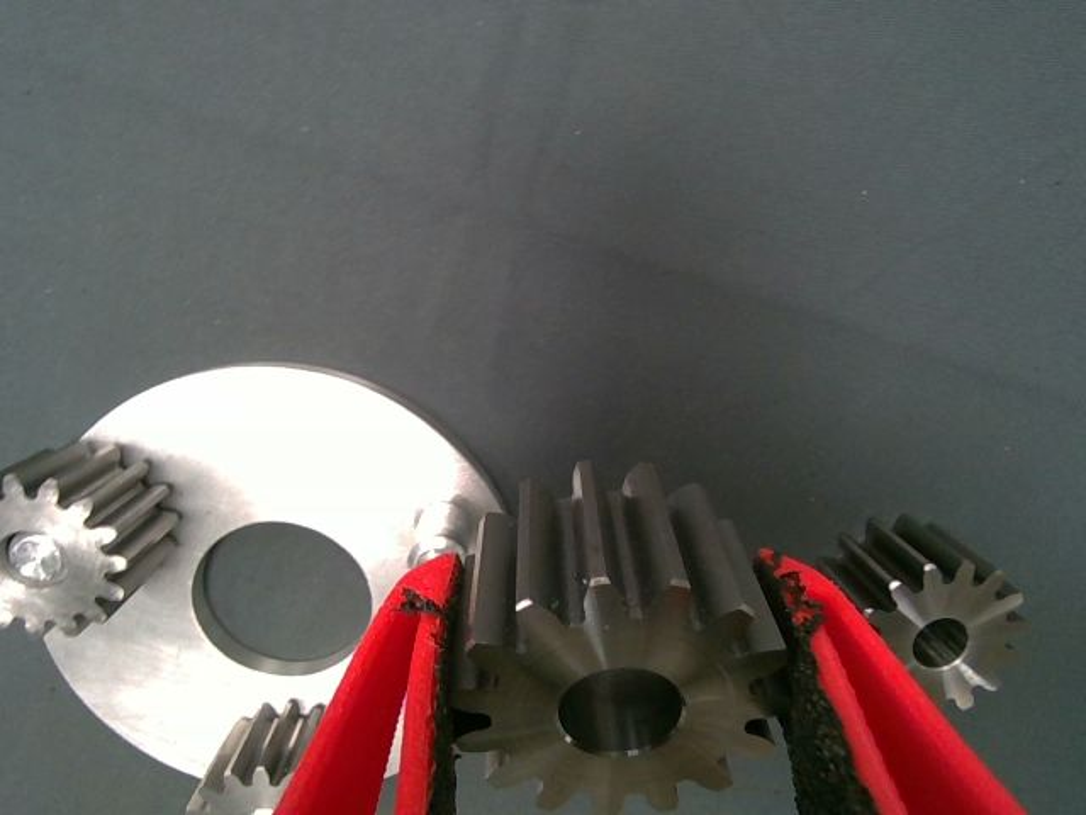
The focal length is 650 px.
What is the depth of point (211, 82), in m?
0.159
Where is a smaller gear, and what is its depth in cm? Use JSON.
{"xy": [940, 603], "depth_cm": 17.2}
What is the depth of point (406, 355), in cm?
18.0
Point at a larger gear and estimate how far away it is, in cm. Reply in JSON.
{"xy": [85, 527], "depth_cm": 14.9}
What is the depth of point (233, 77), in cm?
15.9
